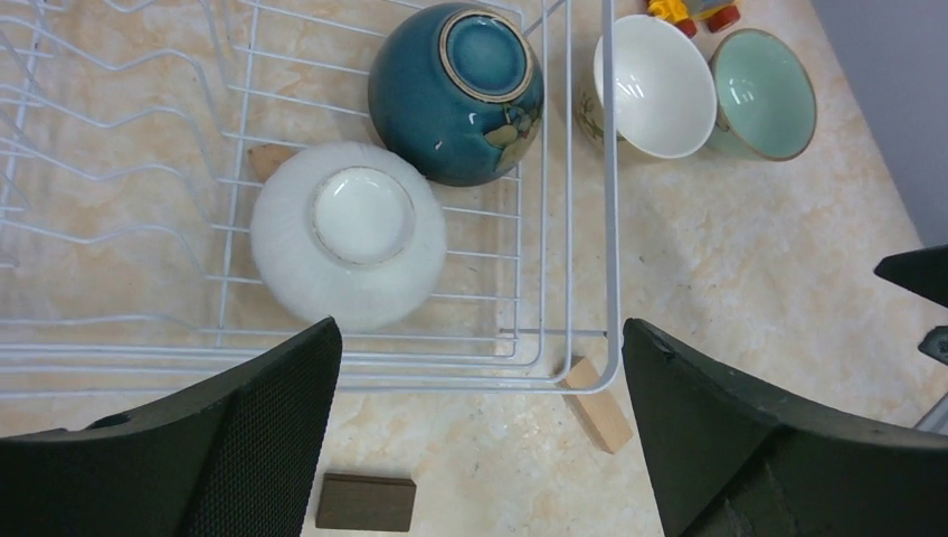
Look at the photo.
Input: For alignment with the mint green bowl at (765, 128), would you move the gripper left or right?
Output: Compared with the jaws, the mint green bowl at (765, 128) is off to the right.
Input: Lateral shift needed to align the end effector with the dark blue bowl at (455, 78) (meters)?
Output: I need to move sideways to line up with the dark blue bowl at (455, 78), and the move is 0.016 meters to the left.
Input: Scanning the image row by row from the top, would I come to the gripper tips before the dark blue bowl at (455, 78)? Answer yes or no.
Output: No.
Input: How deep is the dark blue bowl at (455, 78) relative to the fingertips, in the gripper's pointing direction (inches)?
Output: The along-axis distance from the fingertips to the dark blue bowl at (455, 78) works out to 7.2 inches.
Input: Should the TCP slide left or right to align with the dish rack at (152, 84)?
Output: To line up with the dish rack at (152, 84), the gripper must shift left.
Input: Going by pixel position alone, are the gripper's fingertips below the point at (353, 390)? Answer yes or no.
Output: No.
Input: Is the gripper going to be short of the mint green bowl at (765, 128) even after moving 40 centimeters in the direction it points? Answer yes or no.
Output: No.
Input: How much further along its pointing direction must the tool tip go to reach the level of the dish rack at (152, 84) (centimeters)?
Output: Depth-wise, along the approach, the dish rack at (152, 84) lies in front of the fingers by 20.8 centimeters.
